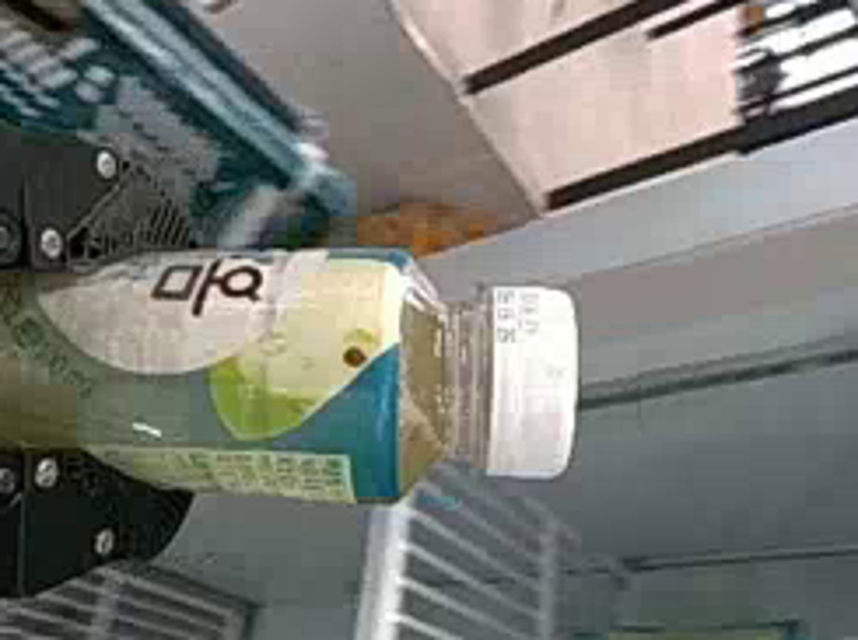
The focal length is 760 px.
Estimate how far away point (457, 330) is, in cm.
15.4
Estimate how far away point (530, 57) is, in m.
1.149
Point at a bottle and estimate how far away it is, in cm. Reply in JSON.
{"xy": [250, 372], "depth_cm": 14.4}
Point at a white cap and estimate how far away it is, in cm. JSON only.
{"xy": [534, 403], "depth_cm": 14.7}
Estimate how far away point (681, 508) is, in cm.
50.1
